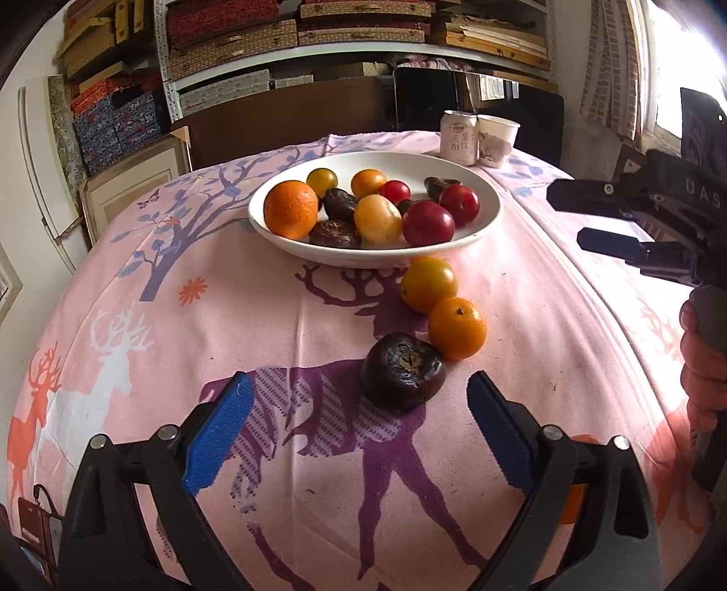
### 2 cm wide hole, the dark purple fruit near column 401, row 371 pass or not
(yes/no)
no

### How far apart are the yellow-orange fruit near column 429, row 284 and the paper cup near column 495, row 140 in real space, point to point (cm)? Just the number.
35.5

### Tell me how far into the scene the big orange near column 290, row 209 sits, measured from the camera. [cm] Just the number.
18.7

### I need to know which of the dark purple fruit near column 401, row 371 and the yellow-orange fruit near column 429, row 284 is farther from the camera.
yellow-orange fruit

### Give the depth of the paper cup near column 495, row 140 relative to the camera. [cm] Just the number.
35.6

### Find the depth of the drink can near column 459, row 136. [cm] Just the number.
36.3

